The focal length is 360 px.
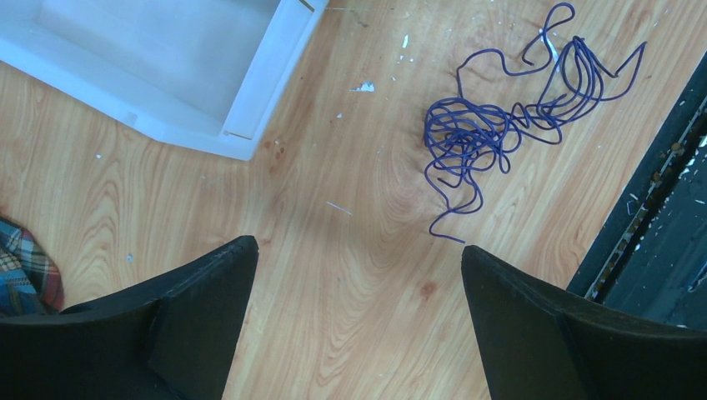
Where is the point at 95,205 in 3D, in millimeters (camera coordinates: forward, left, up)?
(278, 207, -1)

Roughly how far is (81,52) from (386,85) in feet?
0.68

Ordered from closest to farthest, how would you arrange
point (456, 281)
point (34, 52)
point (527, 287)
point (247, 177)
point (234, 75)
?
point (527, 287)
point (34, 52)
point (234, 75)
point (247, 177)
point (456, 281)

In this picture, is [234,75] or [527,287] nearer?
[527,287]

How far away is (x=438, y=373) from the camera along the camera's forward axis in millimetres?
332

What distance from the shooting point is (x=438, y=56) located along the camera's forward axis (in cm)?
25.9

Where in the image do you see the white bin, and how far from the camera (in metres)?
[167, 67], 0.252 metres

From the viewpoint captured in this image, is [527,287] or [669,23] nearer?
[527,287]

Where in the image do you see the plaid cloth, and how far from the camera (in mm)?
(25, 267), 279 mm

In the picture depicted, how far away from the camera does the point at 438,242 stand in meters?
0.30

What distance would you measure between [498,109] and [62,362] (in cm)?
28.0

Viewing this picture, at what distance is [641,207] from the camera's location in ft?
1.04

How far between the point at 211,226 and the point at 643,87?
1.151 ft

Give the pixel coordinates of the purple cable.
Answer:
(492,125)

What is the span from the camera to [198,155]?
27.1 cm

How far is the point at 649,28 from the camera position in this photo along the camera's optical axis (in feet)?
0.85

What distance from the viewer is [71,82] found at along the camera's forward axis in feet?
0.60

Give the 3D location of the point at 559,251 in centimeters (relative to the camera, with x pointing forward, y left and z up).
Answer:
(30.4, -17.0, -4.0)

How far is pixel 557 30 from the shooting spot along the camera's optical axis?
25.8cm

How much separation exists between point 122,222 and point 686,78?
0.45 m
